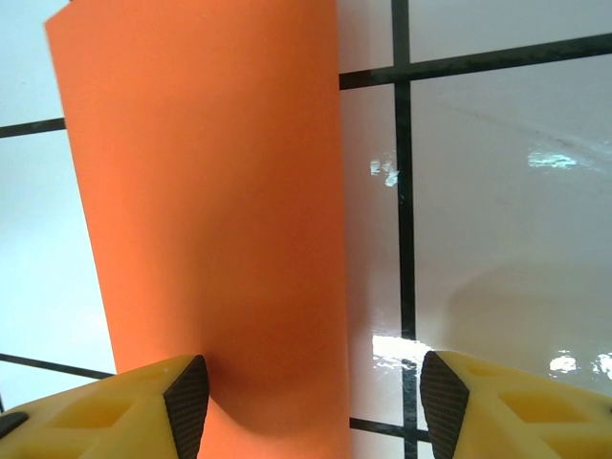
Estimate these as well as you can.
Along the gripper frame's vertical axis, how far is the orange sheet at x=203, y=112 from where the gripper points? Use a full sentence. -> In the gripper's frame, the orange sheet at x=203, y=112 sits relative to its pointing line, up or down, at 5.8 centimetres up.
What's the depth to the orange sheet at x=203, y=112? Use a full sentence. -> The camera sees the orange sheet at x=203, y=112 at a depth of 9.3 centimetres.
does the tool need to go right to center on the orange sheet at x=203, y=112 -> No
